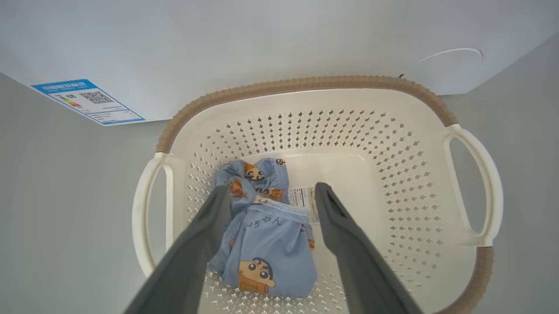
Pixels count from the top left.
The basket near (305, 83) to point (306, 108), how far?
about 0.033 m
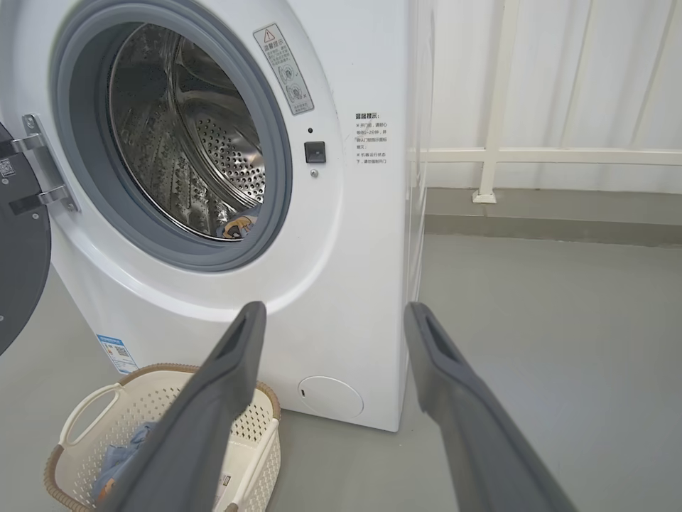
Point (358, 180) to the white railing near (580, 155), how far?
about 0.961 m
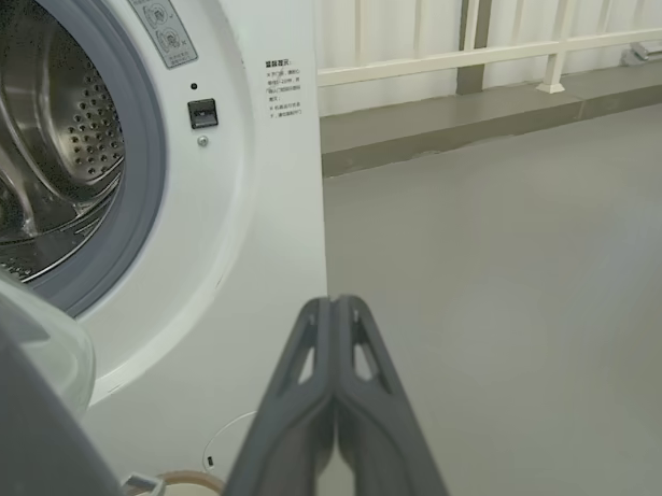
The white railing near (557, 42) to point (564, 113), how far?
about 0.217 m
